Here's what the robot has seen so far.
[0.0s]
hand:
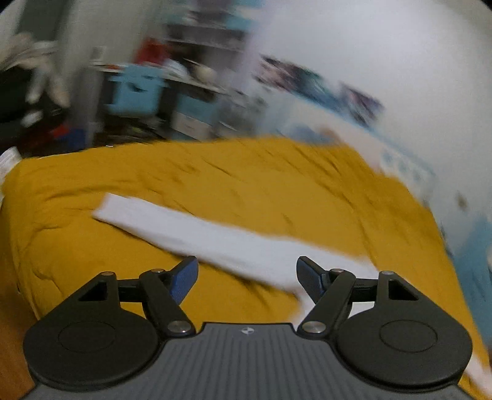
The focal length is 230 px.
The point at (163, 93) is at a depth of 2.1 m.
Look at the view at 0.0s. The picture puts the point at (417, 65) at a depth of 1.4 m.
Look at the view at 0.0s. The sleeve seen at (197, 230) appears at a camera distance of 0.5 m.
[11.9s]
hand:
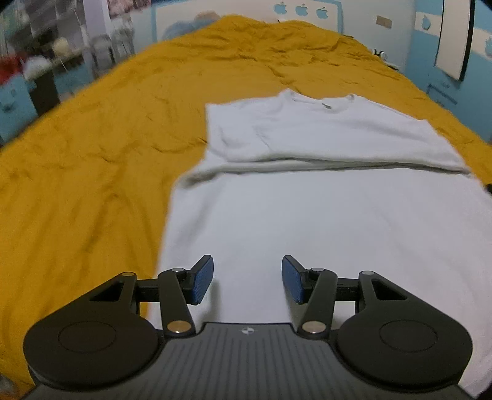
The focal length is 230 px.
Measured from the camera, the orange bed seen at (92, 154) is 0.3 m away.
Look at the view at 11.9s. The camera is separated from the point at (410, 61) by 1.5 m.
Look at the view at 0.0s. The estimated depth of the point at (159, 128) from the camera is 2.2 m.
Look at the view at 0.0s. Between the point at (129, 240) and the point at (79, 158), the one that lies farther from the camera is the point at (79, 158).
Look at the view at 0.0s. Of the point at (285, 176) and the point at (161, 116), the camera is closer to the point at (285, 176).
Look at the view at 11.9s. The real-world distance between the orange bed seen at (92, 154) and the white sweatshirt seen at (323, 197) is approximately 0.4 m.
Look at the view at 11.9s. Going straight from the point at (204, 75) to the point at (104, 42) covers 1.6 m.
